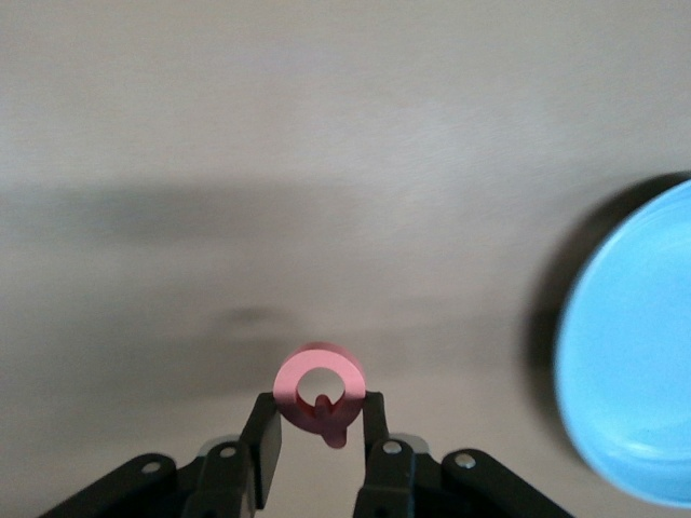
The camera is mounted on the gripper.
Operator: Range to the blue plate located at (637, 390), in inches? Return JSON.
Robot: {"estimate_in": 9.8}
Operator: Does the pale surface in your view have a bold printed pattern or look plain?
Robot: Plain, without a bold pattern
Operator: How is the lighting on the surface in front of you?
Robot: The lighting is soft but uneven, with blurry shadows across the surface.
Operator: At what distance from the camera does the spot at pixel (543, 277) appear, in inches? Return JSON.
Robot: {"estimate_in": 9.3}
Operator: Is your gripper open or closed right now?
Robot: It is partly open, with the tips of its jaws apart on either side of a pink item.
